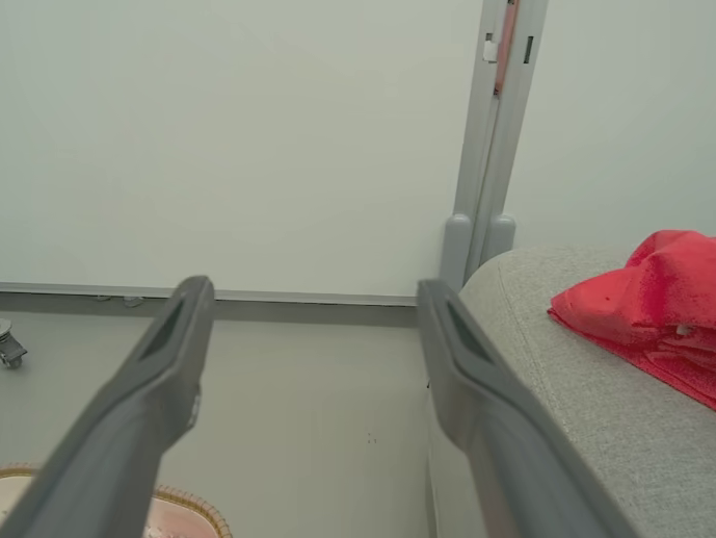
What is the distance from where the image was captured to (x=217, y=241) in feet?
2.723

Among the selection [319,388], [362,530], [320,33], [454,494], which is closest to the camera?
[454,494]

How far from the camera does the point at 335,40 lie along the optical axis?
68.4 cm

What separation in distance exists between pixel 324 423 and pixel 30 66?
2.206 ft

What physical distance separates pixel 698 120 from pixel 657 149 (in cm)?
6.2

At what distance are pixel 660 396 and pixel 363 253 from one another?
0.560m

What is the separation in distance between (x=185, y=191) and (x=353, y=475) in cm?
48.5

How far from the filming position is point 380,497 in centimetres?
64.3

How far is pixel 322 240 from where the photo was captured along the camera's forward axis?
0.836 metres

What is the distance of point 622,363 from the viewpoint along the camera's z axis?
1.169ft

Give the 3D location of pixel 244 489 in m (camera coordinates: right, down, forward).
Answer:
(-0.143, 0.278, 0.637)

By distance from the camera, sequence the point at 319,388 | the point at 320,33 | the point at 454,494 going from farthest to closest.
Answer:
the point at 319,388, the point at 320,33, the point at 454,494

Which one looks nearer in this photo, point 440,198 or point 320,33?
point 320,33

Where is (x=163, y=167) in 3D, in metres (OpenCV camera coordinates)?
(-0.303, -0.159, 0.762)

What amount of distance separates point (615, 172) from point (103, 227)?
0.807m

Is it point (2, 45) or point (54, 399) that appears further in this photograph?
point (54, 399)

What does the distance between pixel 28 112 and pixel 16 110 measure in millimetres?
20

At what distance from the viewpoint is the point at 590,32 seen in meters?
0.691

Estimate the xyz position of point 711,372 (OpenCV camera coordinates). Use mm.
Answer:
(211, 62, 330)

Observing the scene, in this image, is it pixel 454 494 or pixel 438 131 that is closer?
pixel 454 494

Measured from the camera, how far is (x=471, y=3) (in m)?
0.672

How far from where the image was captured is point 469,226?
817 mm

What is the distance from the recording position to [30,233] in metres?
0.811
